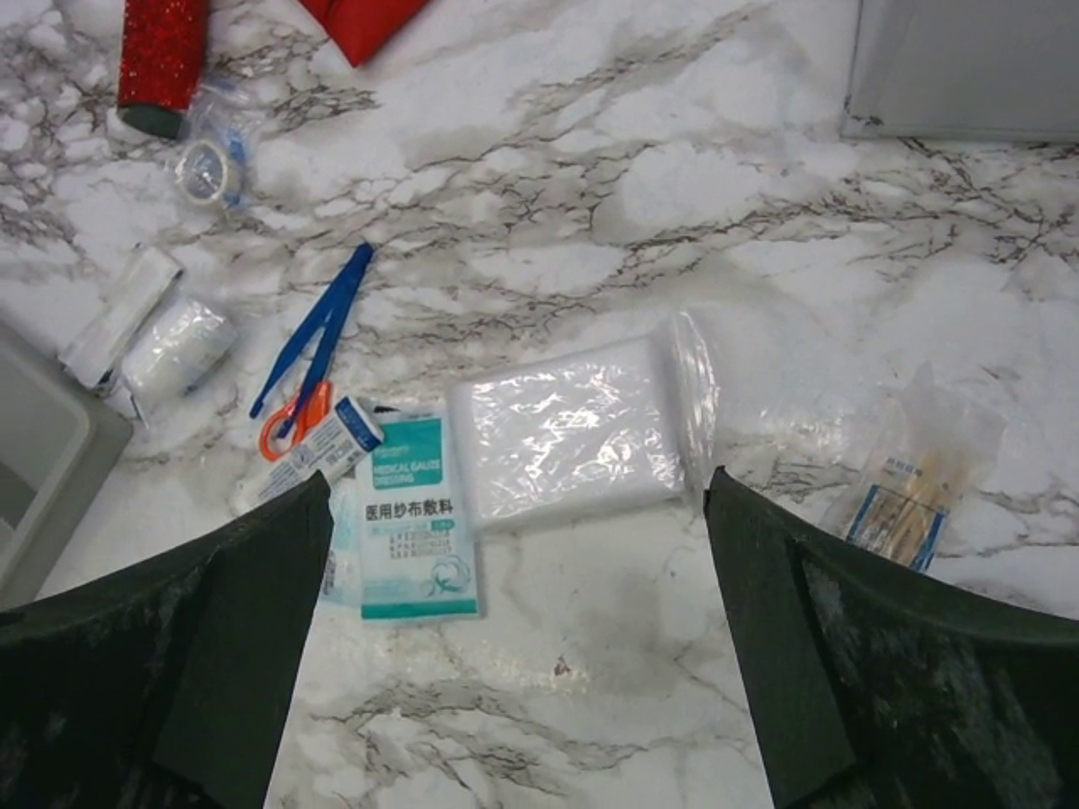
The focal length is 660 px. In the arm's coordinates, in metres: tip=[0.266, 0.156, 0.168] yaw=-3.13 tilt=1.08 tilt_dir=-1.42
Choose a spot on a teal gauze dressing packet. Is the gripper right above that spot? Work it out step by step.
Teal gauze dressing packet: at (410, 526)
Where the gripper would land: (616, 513)
Gap right in the image: about -0.096 m
Gap up in the image: about -0.004 m
Image right, in the arm's axes = (cos(yaw), sin(yaw)) = (cos(-3.13), sin(-3.13)) = (-1.000, -0.012)
Image up, in the arm's axes = (-sin(yaw), cos(yaw)) = (0.012, -1.000)
Move = gap right * image right + gap up * image up = -0.096 * (-1.000, -0.012) + (-0.004) * (0.012, -1.000) = (0.096, 0.005) m
New position = tip + move = (0.266, 0.156) + (0.096, 0.005) = (0.362, 0.161) m
Length of the move = sqrt(0.096^2 + 0.005^2) = 0.096 m
Lined up (within 0.02 m)? 0.096 >= 0.02, so no
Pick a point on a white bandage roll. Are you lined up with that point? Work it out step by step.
White bandage roll: at (186, 337)
Where the gripper would land: (616, 513)
Gap right in the image: about -0.209 m
Gap up in the image: about 0.089 m
Image right, in the arm's axes = (cos(yaw), sin(yaw)) = (cos(-3.13), sin(-3.13)) = (-1.000, -0.012)
Image up, in the arm's axes = (-sin(yaw), cos(yaw)) = (0.012, -1.000)
Move = gap right * image right + gap up * image up = -0.209 * (-1.000, -0.012) + 0.089 * (0.012, -1.000) = (0.210, -0.086) m
New position = tip + move = (0.266, 0.156) + (0.210, -0.086) = (0.476, 0.070) m
Length of the move = sqrt(0.210^2 + (-0.086)^2) = 0.227 m
Lined up (within 0.02 m)? 0.227 >= 0.02, so no
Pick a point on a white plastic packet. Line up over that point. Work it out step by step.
White plastic packet: at (938, 442)
Where the gripper would land: (616, 513)
Gap right in the image: about 0.131 m
Gap up in the image: about 0.025 m
Image right, in the arm's axes = (cos(yaw), sin(yaw)) = (cos(-3.13), sin(-3.13)) = (-1.000, -0.012)
Image up, in the arm's axes = (-sin(yaw), cos(yaw)) = (0.012, -1.000)
Move = gap right * image right + gap up * image up = 0.131 * (-1.000, -0.012) + 0.025 * (0.012, -1.000) = (-0.131, -0.027) m
New position = tip + move = (0.266, 0.156) + (-0.131, -0.027) = (0.135, 0.129) m
Length of the move = sqrt((-0.131)^2 + (-0.027)^2) = 0.134 m
Lined up to begin with (within 0.02 m)? 0.134 >= 0.02, so no
